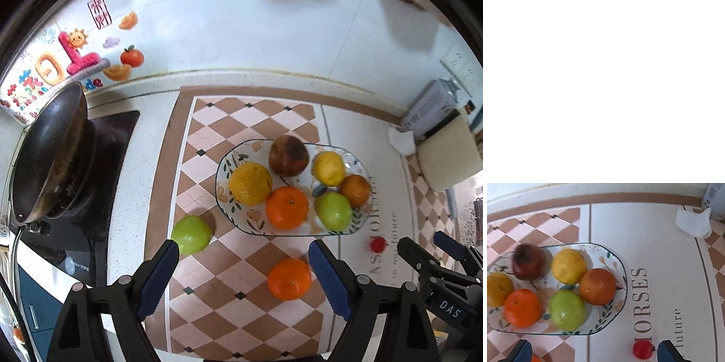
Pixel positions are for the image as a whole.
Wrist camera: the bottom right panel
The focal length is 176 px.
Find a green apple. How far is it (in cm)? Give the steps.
Pixel: (567, 310)
Edges: (552, 294), (580, 325)
Apparent size = √((580 − 552)² + (325 − 294)²) = 42 px
Real size ≈ 6.0 cm
Depth = focal length × real size / apparent size = 176 × 6.0 / 42 = 25.1 cm
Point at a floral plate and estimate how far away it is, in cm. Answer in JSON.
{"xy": [618, 311], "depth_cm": 25.8}
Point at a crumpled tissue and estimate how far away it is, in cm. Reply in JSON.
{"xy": [693, 223], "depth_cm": 31.6}
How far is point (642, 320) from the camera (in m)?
0.28
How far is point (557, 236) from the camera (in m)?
0.35
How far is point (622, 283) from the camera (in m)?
0.28
